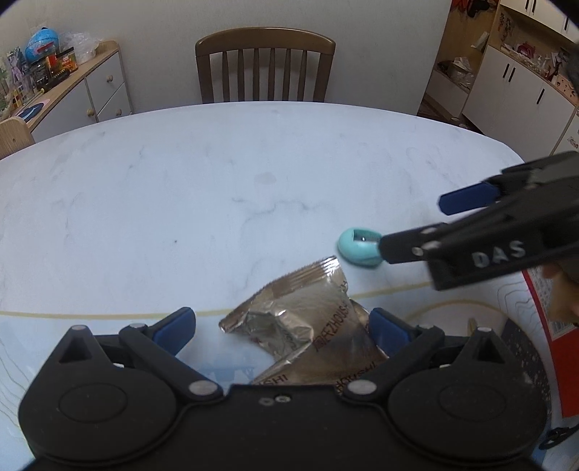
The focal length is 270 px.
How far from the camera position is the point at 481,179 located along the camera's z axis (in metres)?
0.31

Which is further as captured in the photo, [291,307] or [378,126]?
[378,126]

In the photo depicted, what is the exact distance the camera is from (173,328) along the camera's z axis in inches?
4.58

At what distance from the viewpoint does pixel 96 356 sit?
6.2 cm

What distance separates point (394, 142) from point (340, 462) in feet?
1.20

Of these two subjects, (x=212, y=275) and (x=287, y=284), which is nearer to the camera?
(x=287, y=284)

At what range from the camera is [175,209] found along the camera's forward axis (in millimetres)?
229

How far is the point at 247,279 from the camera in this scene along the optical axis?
0.20 meters

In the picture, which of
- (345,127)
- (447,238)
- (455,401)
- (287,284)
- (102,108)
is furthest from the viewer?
(102,108)

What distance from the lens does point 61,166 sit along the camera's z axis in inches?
10.38

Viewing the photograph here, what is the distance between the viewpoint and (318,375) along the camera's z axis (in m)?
0.12

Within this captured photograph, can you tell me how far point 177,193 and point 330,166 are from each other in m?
0.16

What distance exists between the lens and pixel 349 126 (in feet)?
1.09

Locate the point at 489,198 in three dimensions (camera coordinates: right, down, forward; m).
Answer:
(0.157, -0.037, 0.161)

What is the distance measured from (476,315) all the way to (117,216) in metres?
0.34

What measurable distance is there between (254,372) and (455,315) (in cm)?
16.7

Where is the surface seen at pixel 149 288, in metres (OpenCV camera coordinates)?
(-0.102, 0.031, 0.185)

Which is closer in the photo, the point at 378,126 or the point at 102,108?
the point at 378,126

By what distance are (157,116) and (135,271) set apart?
25.6 centimetres

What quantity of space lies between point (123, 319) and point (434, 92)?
3.17 metres

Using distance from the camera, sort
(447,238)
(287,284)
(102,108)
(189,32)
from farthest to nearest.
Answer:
1. (189,32)
2. (102,108)
3. (287,284)
4. (447,238)

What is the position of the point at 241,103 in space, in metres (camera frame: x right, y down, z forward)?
(-0.063, -0.208, 0.350)

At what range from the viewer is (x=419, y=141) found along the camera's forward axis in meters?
0.34
